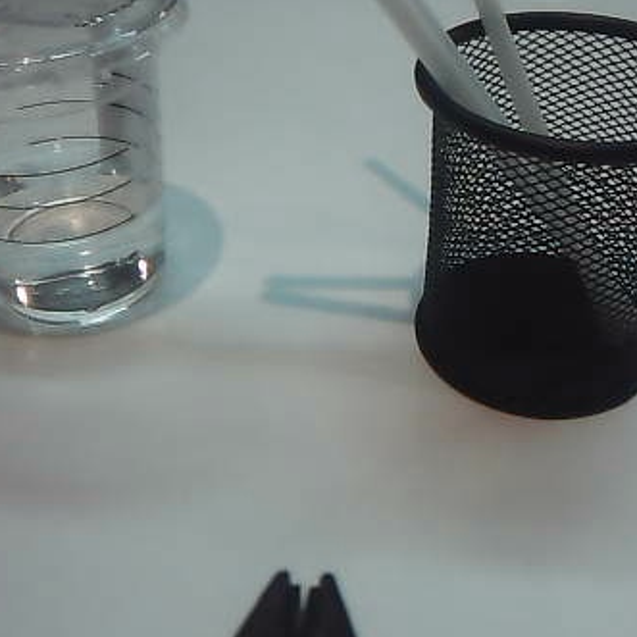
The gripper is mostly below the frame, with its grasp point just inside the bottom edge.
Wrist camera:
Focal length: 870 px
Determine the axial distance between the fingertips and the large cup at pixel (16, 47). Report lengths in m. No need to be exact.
0.17
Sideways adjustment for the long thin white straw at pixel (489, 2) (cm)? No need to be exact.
right 3
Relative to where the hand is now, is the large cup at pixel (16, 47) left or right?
left
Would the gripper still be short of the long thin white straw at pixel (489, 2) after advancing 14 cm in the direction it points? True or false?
true
